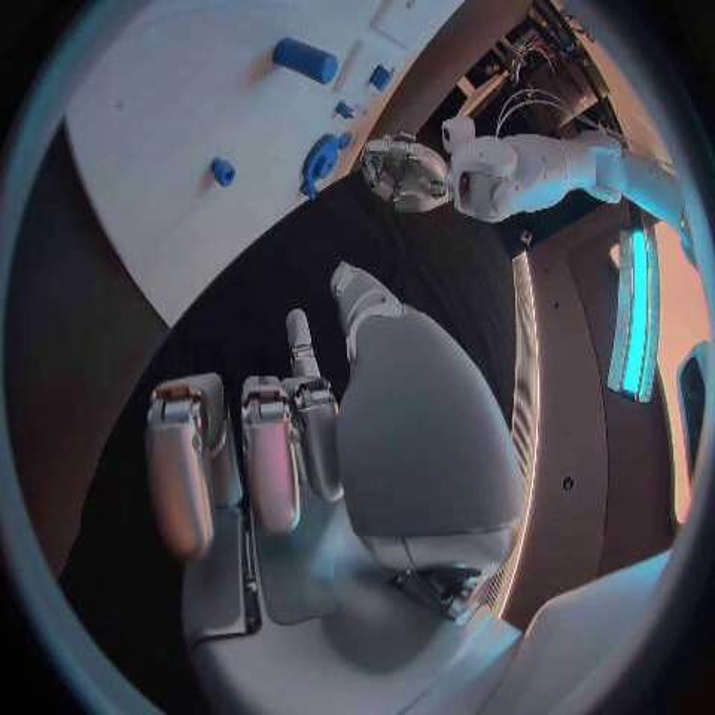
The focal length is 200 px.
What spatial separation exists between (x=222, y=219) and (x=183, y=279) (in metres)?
0.061

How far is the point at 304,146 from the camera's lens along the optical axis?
18.0cm

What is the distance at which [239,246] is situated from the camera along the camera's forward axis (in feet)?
0.712

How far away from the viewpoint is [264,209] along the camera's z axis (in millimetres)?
210

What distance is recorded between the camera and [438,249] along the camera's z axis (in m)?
1.079

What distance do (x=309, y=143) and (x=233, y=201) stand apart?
11.2 cm

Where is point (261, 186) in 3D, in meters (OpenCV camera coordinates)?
(-0.097, -0.145, 0.170)

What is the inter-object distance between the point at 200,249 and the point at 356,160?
355mm

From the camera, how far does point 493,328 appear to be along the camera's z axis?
4.166 ft

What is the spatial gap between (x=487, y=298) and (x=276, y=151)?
5.335 feet

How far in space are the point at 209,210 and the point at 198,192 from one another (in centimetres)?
2.7

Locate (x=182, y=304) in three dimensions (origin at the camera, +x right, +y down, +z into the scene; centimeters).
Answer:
(-19.0, -4.7, 17.2)

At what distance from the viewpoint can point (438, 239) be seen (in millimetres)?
1106

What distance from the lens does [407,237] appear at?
94.2 centimetres

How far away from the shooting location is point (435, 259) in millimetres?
1036

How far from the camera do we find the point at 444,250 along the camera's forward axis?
1.114 meters

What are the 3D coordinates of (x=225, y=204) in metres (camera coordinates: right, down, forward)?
(-0.114, -0.109, 0.137)

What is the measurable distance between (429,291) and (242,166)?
0.970m
